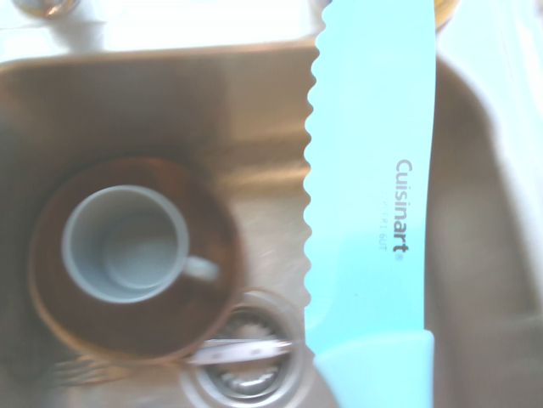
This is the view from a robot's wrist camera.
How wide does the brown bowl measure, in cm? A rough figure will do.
18 centimeters wide.

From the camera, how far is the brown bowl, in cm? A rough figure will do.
About 44 centimeters from the camera.

